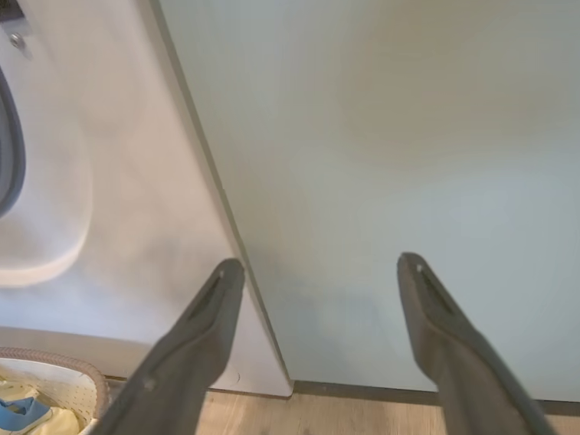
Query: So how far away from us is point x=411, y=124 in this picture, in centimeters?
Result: 20.3 cm
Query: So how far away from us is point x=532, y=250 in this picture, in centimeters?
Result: 24.2 cm
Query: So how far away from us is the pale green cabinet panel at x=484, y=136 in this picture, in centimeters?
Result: 19.8 cm
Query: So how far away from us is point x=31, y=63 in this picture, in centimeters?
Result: 24.9 cm
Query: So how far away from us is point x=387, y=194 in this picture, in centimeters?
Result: 23.7 cm
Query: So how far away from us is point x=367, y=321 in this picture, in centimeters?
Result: 33.1 cm
